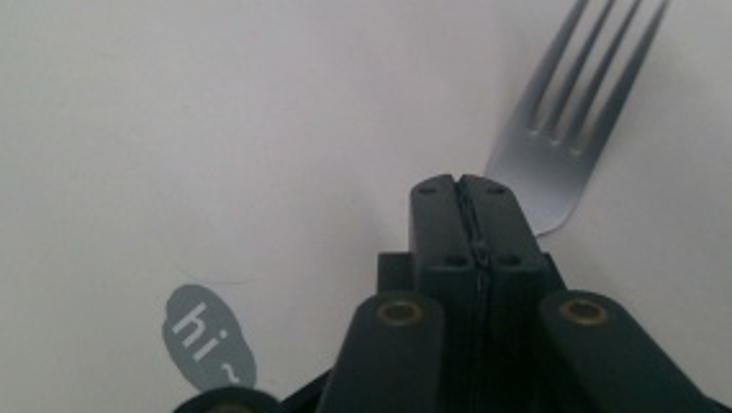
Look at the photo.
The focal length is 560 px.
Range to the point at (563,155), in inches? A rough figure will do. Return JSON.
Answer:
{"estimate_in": 5}
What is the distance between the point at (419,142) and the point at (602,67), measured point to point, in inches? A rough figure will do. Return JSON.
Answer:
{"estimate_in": 2}
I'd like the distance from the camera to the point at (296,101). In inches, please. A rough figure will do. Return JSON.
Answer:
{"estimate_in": 6}
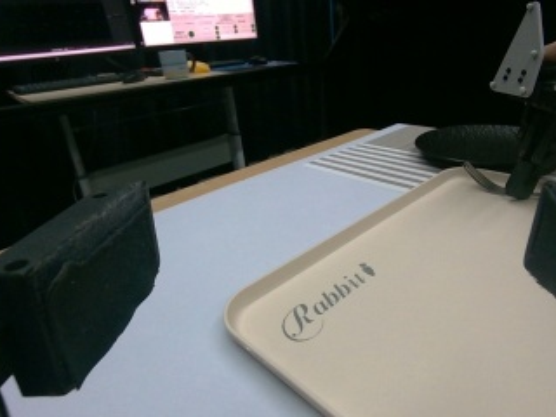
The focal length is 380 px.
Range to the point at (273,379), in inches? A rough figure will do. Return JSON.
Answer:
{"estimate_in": 9}
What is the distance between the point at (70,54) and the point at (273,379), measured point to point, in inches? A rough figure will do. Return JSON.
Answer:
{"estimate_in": 69}
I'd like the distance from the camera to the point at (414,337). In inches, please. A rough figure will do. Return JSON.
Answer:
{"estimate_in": 9}
